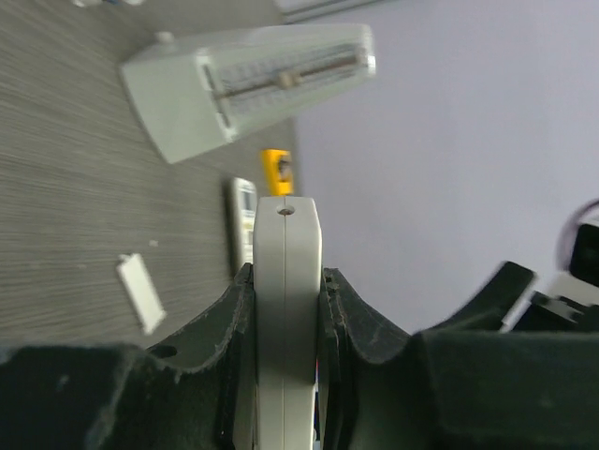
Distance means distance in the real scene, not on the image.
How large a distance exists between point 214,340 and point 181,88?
0.289m

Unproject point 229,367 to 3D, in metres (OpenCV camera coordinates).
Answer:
(-0.013, 0.027, 0.078)

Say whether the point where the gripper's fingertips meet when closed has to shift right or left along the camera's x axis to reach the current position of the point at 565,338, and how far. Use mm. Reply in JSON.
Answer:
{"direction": "right", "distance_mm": 26}

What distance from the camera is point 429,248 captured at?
2.652 ft

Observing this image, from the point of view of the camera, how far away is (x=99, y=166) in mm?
292

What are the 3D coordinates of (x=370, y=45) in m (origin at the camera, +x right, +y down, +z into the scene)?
(0.058, -0.146, 0.329)

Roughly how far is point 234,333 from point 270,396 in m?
0.046

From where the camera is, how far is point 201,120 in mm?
343

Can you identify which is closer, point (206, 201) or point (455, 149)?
point (206, 201)

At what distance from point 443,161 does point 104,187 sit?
684 millimetres

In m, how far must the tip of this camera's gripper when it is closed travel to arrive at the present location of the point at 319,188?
0.733

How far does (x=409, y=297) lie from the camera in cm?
81.2

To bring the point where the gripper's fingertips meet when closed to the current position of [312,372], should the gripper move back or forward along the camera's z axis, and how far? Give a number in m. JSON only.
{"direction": "back", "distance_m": 0.027}

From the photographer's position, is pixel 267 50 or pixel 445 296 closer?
pixel 267 50

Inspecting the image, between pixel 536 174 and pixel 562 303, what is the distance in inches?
23.37

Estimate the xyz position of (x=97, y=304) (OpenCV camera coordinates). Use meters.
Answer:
(-0.137, 0.054, 0.273)

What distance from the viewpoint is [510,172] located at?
30.60 inches

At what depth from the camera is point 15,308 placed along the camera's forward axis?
0.217 meters

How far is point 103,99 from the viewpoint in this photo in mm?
303

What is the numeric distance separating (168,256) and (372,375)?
326mm

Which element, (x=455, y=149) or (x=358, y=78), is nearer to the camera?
(x=358, y=78)

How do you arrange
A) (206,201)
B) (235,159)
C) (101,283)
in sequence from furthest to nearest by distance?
(235,159), (206,201), (101,283)

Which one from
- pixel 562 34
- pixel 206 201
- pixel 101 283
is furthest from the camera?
pixel 562 34

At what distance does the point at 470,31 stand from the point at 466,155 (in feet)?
0.841

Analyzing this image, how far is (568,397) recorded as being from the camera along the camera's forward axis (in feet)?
0.104

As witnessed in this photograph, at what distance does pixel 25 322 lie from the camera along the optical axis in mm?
222

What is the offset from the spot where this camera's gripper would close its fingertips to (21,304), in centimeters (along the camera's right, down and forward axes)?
(-15.0, 2.5, 7.1)
